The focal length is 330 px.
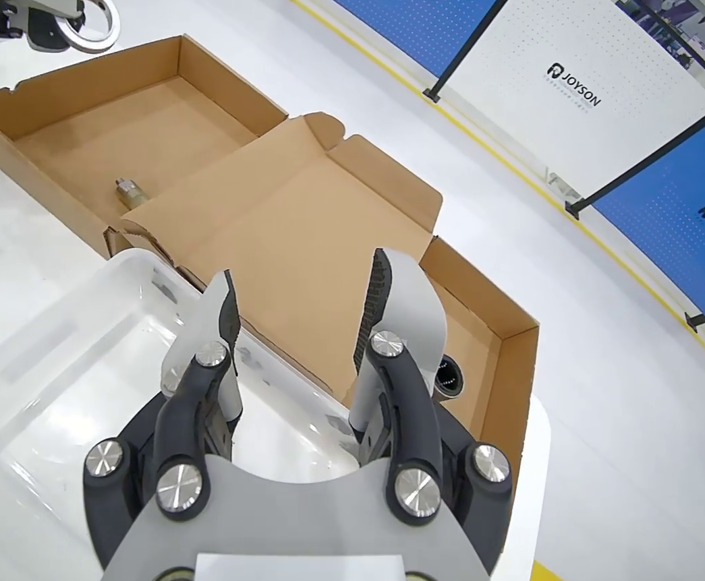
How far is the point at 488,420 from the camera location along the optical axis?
0.47 metres

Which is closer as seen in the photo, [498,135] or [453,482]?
[453,482]

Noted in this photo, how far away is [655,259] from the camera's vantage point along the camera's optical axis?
2.71 metres

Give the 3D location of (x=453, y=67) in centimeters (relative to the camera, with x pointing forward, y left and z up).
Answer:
(237.2, -73.2, 163.8)

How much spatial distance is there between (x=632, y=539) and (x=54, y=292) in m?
2.21

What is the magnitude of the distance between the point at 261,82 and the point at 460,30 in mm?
1531

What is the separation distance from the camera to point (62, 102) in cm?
33.9

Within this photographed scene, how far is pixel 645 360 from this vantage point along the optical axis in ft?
7.18

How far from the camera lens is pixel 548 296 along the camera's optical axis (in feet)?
6.52

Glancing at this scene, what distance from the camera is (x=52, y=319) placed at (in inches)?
8.31

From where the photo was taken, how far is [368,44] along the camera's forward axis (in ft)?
7.86

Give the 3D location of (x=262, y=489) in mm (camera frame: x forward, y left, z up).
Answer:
(61, 17, -37)

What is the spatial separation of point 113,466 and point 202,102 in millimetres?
558

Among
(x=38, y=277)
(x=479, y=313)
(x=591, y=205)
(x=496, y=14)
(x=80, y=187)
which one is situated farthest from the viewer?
(x=591, y=205)

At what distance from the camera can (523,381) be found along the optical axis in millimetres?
477

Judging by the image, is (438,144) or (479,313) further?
(438,144)
